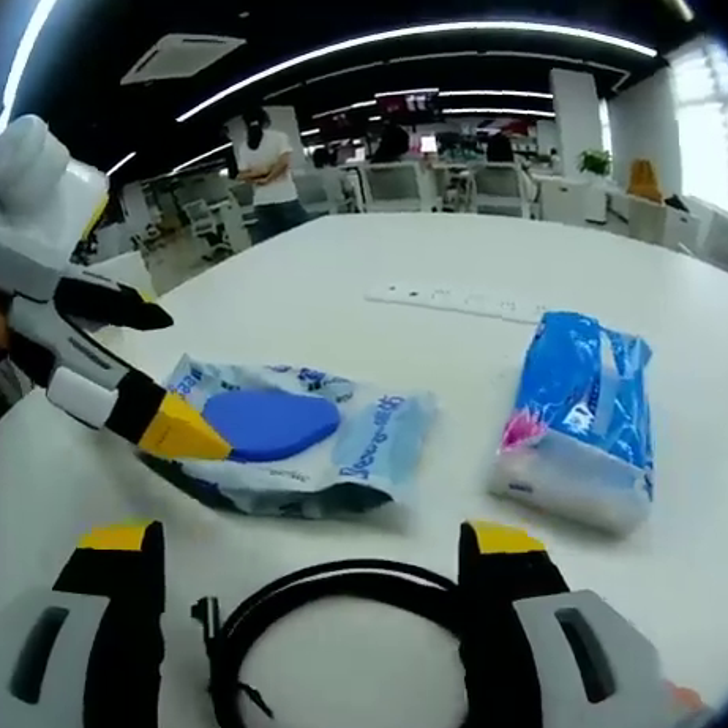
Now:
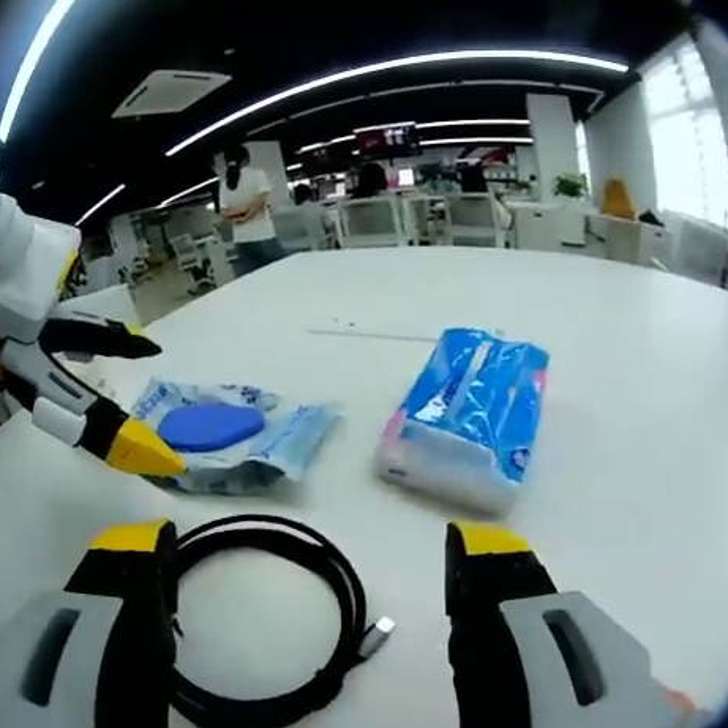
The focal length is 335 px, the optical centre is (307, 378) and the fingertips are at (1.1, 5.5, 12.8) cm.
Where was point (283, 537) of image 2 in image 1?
[400, 585]
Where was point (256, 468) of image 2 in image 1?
[351, 490]
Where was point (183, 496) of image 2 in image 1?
[243, 520]
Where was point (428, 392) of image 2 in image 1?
[563, 393]
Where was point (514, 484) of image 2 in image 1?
[649, 503]
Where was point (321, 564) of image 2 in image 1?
[448, 613]
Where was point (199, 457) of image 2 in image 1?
[264, 470]
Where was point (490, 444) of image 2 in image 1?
[638, 462]
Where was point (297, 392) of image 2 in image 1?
[370, 376]
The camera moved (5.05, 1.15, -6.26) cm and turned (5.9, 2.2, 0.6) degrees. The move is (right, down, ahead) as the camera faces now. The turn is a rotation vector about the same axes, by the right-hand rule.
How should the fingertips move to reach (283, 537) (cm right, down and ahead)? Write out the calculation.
In image 1: (400, 585)
Lens distortion: too large to triangulate
Estimated depth: about 18.1 cm
Right of the camera: about -1.4 cm
Down from the camera: about 9.4 cm
From the fingertips = (right, down, depth) - fingertips = (-1.4, 9.4, 18.1) - (1.1, 5.5, 12.8) = (-2.5, 3.9, 5.3) cm
If I closed now, would that point be between the fingertips? no
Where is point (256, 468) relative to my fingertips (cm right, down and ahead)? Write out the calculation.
In image 1: (351, 490)
Lens distortion: small
With the camera's turn undone = (351, 490) rotated by (-5.9, -2.2, -0.6) degrees = (341, 529)
Shift in x = 341 - 256 = 85 px
Pixels from centre = 341 - 307 = 34 px
Depth = (focal length * move right - pixels from centre * move ahead) / shift = (335 * 5.05 - 34 * (-6.26)) / 85 = (1691.75 - (-212.84)) / 85 = 1904.59 / 85 = 22.4 cm
Right of the camera: about -3.5 cm
Down from the camera: about 6.2 cm
From the fingertips = (right, down, depth) - fingertips = (-3.5, 6.2, 22.4) - (1.1, 5.5, 12.8) = (-4.6, 0.7, 9.6) cm
If I closed now, would that point be between the fingertips? no
